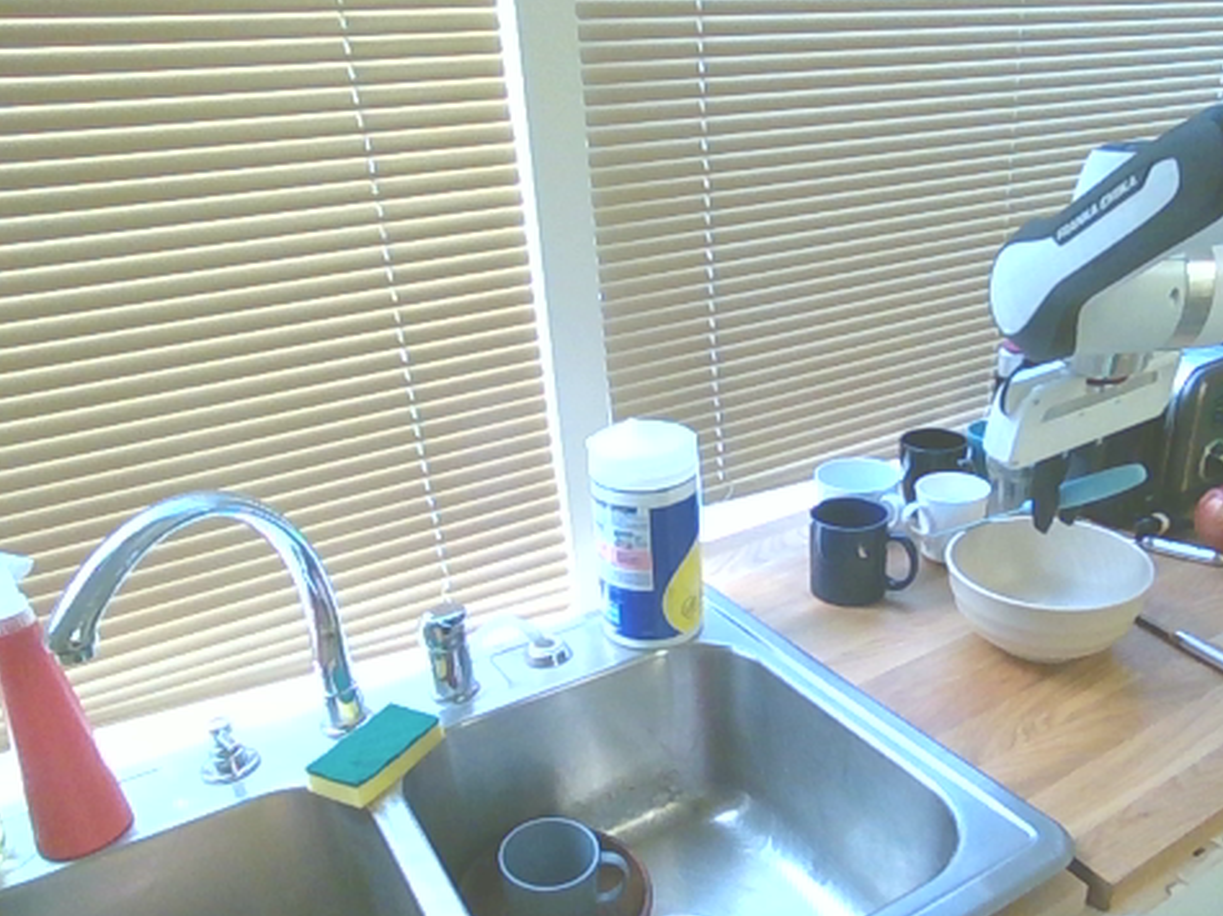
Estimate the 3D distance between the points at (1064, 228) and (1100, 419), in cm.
27.7
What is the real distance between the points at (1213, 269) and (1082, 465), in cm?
26.1
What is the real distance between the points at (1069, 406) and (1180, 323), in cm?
16.2
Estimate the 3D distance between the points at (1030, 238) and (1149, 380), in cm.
27.7
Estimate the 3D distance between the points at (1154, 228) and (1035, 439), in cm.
29.7
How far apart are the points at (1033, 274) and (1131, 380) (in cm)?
25.2
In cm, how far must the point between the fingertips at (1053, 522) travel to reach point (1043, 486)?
5.4
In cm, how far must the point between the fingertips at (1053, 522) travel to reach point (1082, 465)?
6.7
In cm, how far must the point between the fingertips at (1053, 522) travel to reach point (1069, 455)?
8.6
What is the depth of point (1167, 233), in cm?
56.8
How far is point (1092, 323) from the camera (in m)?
0.692
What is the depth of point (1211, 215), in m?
0.545
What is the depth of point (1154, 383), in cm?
89.5
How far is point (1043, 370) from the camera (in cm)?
83.4
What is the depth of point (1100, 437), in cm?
90.7
